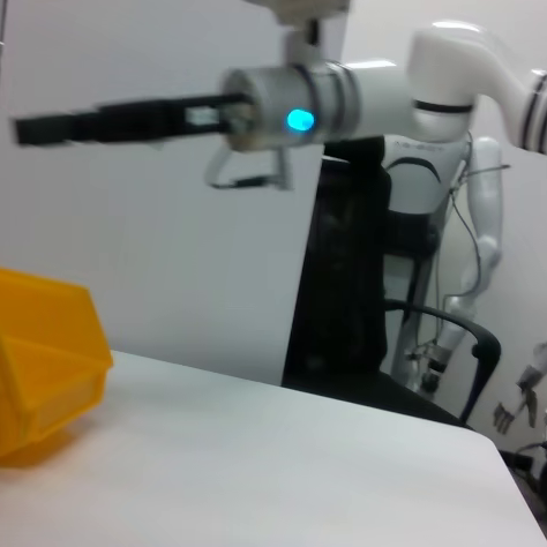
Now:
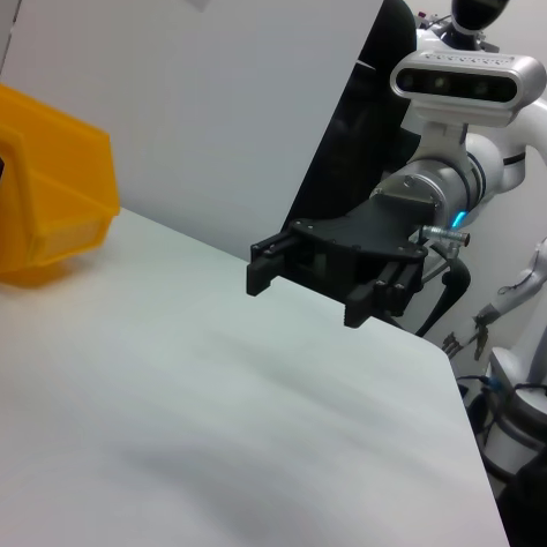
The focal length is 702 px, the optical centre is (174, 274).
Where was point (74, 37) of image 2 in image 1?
[46, 199]
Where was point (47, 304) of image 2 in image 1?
[51, 480]
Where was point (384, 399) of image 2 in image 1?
[435, 510]
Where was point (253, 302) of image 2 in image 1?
[273, 427]
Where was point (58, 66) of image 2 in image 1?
[35, 229]
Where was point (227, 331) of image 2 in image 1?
[250, 467]
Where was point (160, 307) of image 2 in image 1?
[174, 455]
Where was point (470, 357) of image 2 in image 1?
[525, 425]
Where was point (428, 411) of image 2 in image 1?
[485, 512]
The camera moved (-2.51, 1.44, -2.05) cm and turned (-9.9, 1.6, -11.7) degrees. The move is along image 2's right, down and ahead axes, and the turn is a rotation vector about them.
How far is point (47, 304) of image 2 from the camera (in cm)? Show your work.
Same point in image 1: (51, 480)
Lens distortion: small
Corrected for the turn = (51, 480) rotated by (9.9, -1.6, 11.7) degrees = (9, 325)
Shift in x = 9 − 47 = -38 px
Pixels from centre = 9 − 174 = -165 px
Depth = (focal length × move right − pixels from centre × move ahead) / shift = (702 × (-2.51) − (-165) × (-2.05)) / (-38) = (-1762.02 − 338.25) / (-38) = -2100.27 / (-38) = 55.3 cm
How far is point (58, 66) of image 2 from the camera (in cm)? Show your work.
Same point in image 1: (35, 229)
Lens distortion: small
Corrected for the turn = (35, 229) rotated by (9.9, -1.6, 11.7) degrees = (35, 74)
Shift in x = 35 − 58 = -23 px
Pixels from centre = 35 − 174 = -139 px
Depth = (focal length × move right − pixels from centre × move ahead) / shift = (702 × (-2.51) − (-139) × (-2.05)) / (-23) = (-1762.02 − 284.95) / (-23) = -2046.97 / (-23) = 89.0 cm
